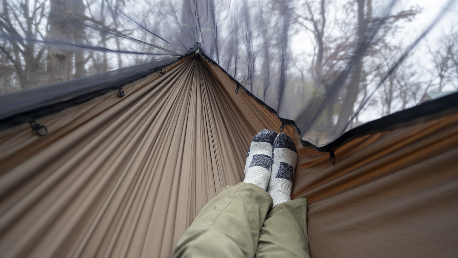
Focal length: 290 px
Tell me whether the sock at [282, 169] is closer to the camera than pixel [140, 176]. (yes/no) No
Is pixel [430, 8] less than 900 millimetres out from the lens? (yes/no) Yes
distance from pixel [430, 8] to the sock at [282, 169]? In mm, please. Number only. 628
From the camera, how far is pixel [381, 215]? In mm, please. Number only. 644
So is pixel [6, 11] further from the camera than 1700 millimetres, would you say? (yes/no) No
